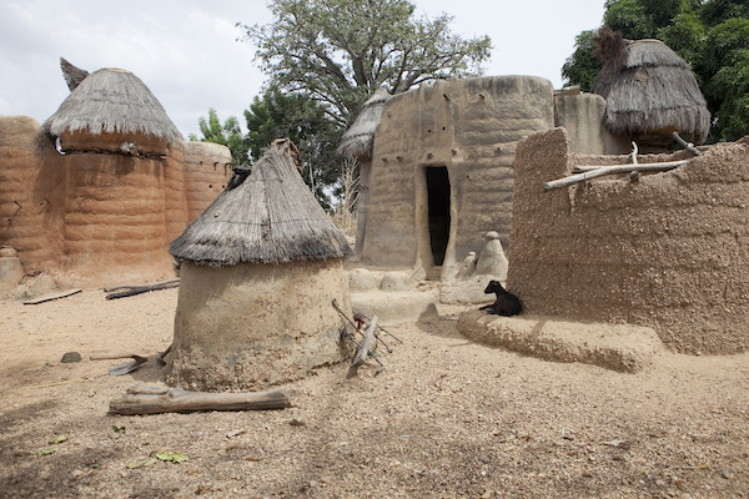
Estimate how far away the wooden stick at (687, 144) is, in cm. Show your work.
Endpoints: (672, 133), (700, 155)
Physical span ≈ 33.4 cm
Span in pixels = √((700 - 672)² + (155 - 133)²) = 36 px
Focal length ≈ 540 px
Depth = focal length × physical span / span in pixels = 540 × 33.4 / 36 = 501.0 cm
